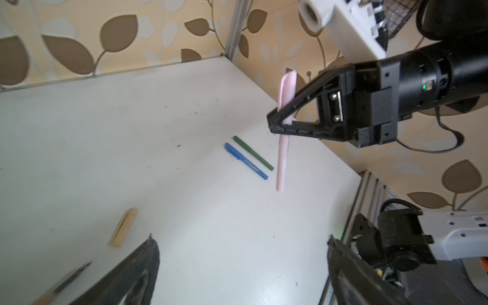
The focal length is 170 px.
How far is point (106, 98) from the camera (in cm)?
41.7
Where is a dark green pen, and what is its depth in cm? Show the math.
Position in the image: (238, 140)
Edge pixels: (233, 136), (272, 170)
Span in the image = sqrt((272 - 233)^2 + (170 - 136)^2) = 52 px
Actual span ≈ 13.7 cm
Distance = focal length * actual span / span in the image = 170 * 13.7 / 52 = 44.8 cm
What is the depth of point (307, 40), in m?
0.58
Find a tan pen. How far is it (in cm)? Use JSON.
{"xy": [53, 291], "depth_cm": 21.8}
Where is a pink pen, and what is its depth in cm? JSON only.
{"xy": [288, 79], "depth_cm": 17.6}
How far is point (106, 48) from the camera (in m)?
0.45
